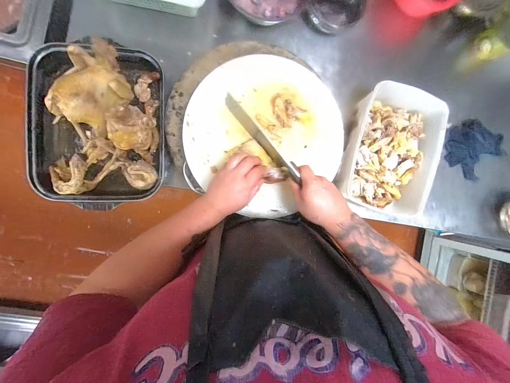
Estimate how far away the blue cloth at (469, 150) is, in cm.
70.1
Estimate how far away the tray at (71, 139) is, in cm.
52.5
